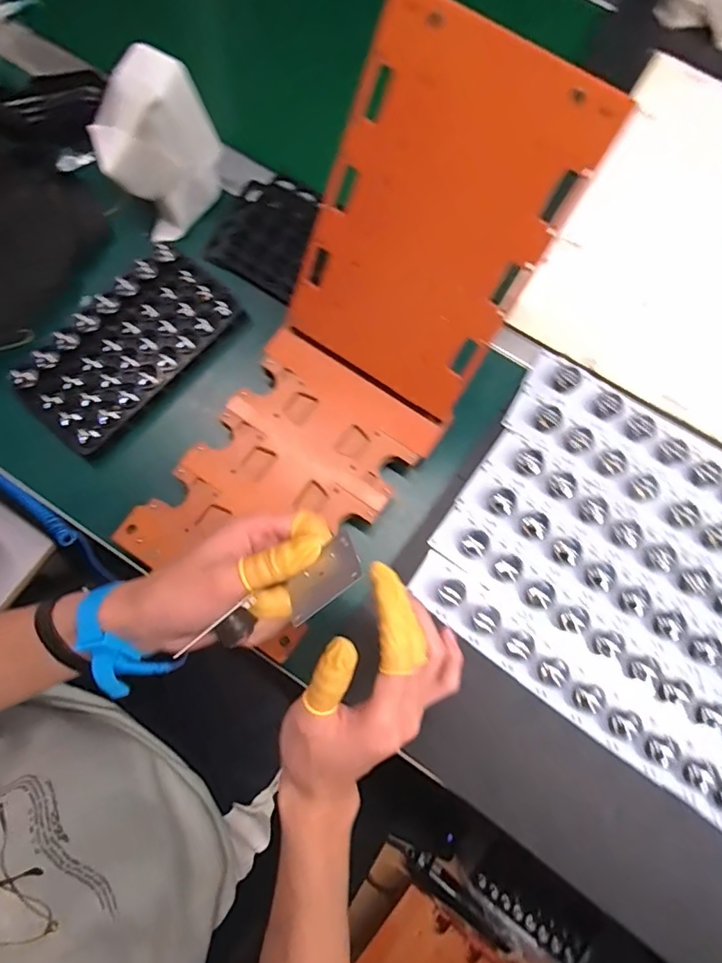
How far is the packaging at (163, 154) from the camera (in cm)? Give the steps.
Edge pixels: (118, 62), (194, 224)
Real size ≈ 15.8 cm
Size in the image = √((194 − 118)² + (224 − 62)²) = 179 px
Focal length ≈ 520 px
Depth = focal length × real size / size in the image = 520 × 15.8 / 179 = 45.9 cm
